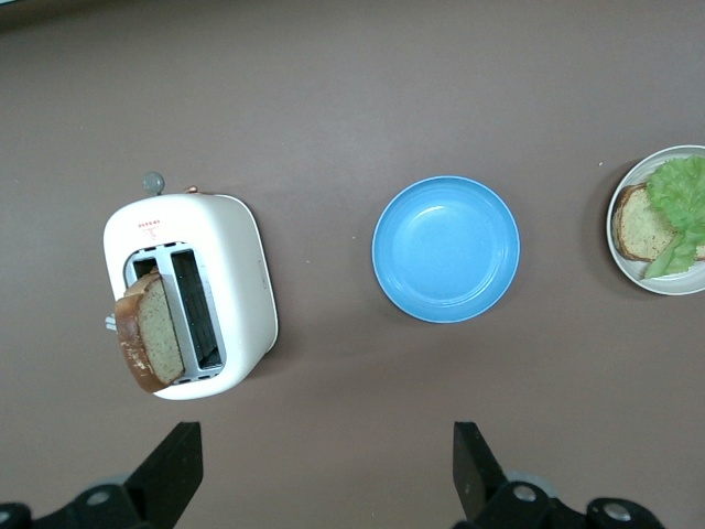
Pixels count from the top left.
Query: Based on this photo, what's the distance between the spot at pixel (379, 115) and the spot at pixel (165, 47) in cm? Round it. Leave out the unit.
Result: 30
Query: What's the length of the vector from the spot at pixel (87, 40) to the spot at pixel (15, 366) in cm? Round it. Leave out the unit.
Result: 48
Query: What's the distance from my viewpoint to the spot at pixel (379, 115) in cm? Round it. Leave out the unit.
Result: 58
Query: Say the depth of the spot at pixel (87, 40). Give it in cm. Round it. Leave out the unit.
Result: 58
Query: Estimate depth: the spot at pixel (165, 47). Give it in cm. Round it. Leave out the unit.
Result: 57
Query: Depth estimate for the spot at pixel (15, 366), please. Give it in cm. Round it. Leave out the unit.
Result: 63
Query: How far is the spot at pixel (340, 39) from where the picture was taken in cm? Round it. Leave out the unit.
Result: 57
Query: Tell me the distance from the viewpoint to the spot at pixel (73, 382). Give it in cm. Round it. Leave out the unit.
Result: 64
